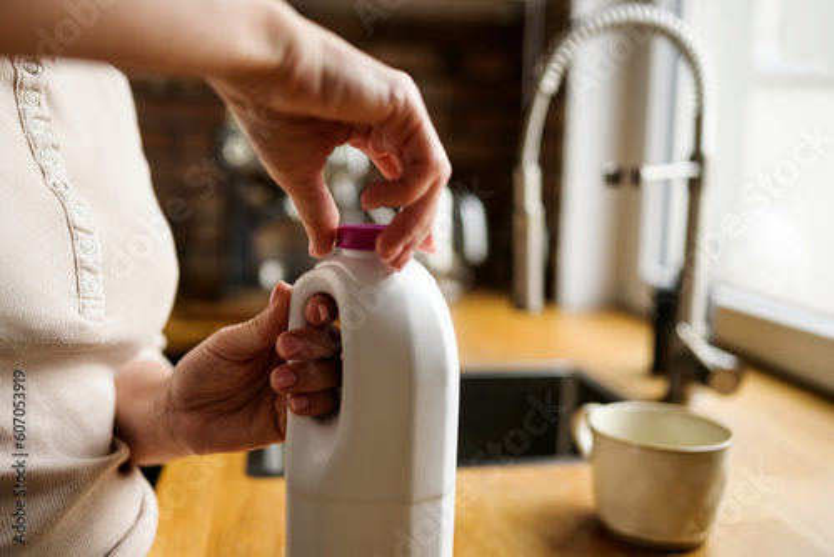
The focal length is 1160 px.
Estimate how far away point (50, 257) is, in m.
0.787
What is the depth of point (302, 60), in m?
0.646
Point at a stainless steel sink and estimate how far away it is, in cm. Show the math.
Location: (501, 416)
Endpoints: (247, 469), (617, 396)
Apparent span = √((617 - 247)² + (469 - 396)²) = 377 px
Actual span ≈ 45.8 cm
Distance = focal length · actual span / apparent span = 1160 · 45.8 / 377 = 140.9 cm
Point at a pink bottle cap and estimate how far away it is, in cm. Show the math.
Location: (357, 237)
Endpoints: (336, 239), (384, 229)
Apparent span = √((384 - 336)² + (239 - 229)²) = 49 px
Actual span ≈ 3.1 cm
Distance = focal length · actual span / apparent span = 1160 · 3.1 / 49 = 73.4 cm
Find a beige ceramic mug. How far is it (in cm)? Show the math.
Location: (654, 471)
Endpoints: (587, 404), (711, 527)
Apparent span = √((711 - 587)² + (527 - 404)²) = 175 px
Actual span ≈ 13.3 cm
Distance = focal length · actual span / apparent span = 1160 · 13.3 / 175 = 88.2 cm
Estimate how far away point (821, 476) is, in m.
1.032
